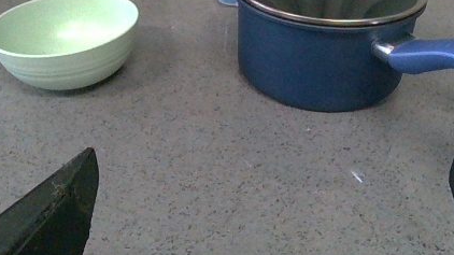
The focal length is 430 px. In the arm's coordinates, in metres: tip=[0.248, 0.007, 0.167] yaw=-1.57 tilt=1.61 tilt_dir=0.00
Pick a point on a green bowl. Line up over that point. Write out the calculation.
Green bowl: at (69, 40)
Where the gripper would land: below the picture
Error right in the picture ≈ -0.180 m
Error up in the picture ≈ 0.327 m
Picture right, in the arm's axes = (cos(yaw), sin(yaw)) = (cos(-1.57), sin(-1.57)) = (0.001, -1.000)
Picture up, in the arm's axes = (-sin(yaw), cos(yaw)) = (1.000, 0.001)
Move = error right × picture right + error up × picture up = -0.180 × (0.001, -1.000) + 0.327 × (1.000, 0.001) = (0.327, 0.180) m
New position = tip + move = (0.248, 0.007) + (0.327, 0.180) = (0.575, 0.187) m
Length of the move = √(0.327² + 0.180²) = 0.373 m
Lined up to begin with (within 0.02 m)? 0.373 ≥ 0.02, so no
